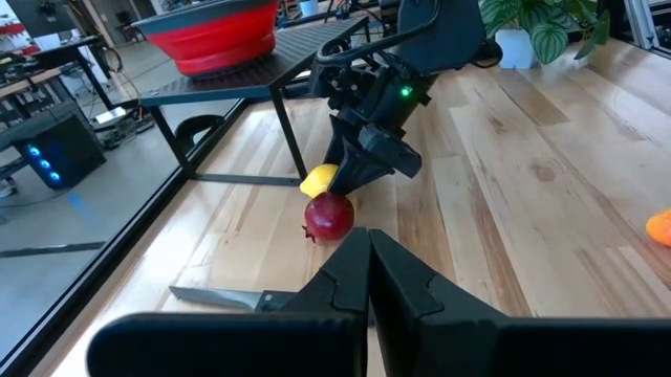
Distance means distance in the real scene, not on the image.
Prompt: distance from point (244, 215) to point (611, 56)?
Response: 63.4 cm

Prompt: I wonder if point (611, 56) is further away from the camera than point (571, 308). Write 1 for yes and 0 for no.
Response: 1

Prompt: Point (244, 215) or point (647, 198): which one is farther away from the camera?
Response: Point (244, 215)

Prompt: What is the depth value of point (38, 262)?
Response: 204.7 cm

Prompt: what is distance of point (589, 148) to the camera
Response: 36.6 cm

